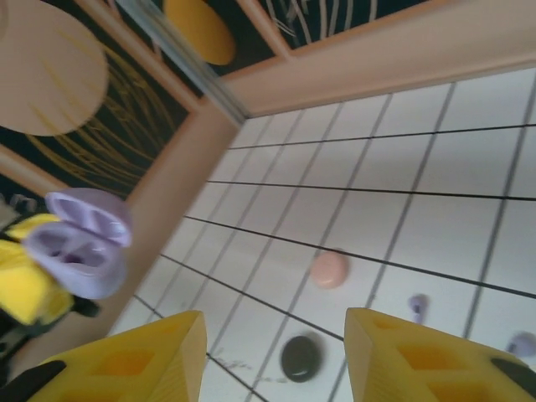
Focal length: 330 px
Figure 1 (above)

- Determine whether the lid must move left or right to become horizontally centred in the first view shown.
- right
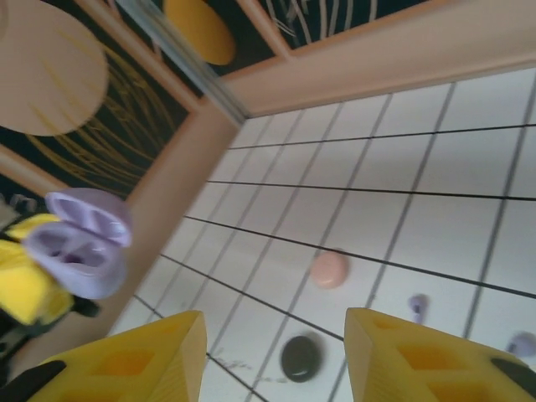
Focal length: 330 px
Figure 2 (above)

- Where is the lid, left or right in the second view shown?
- left
